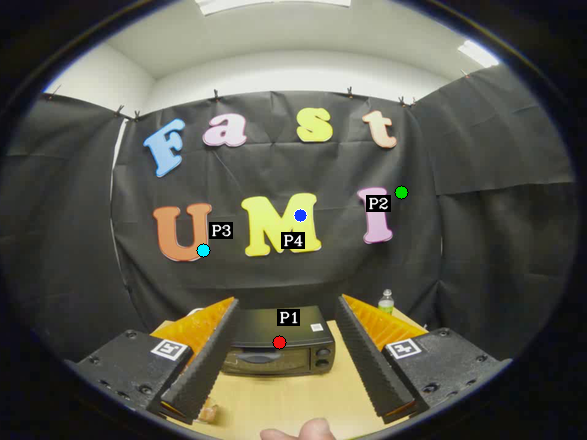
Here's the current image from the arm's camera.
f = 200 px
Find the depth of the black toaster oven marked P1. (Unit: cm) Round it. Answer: About 41 cm.
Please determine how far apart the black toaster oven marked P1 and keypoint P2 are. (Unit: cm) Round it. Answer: About 98 cm.
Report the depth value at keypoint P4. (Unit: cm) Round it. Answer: About 92 cm.
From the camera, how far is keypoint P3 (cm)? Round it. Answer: About 84 cm.
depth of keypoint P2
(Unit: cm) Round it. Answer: About 94 cm.
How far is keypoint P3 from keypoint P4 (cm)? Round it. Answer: About 49 cm.
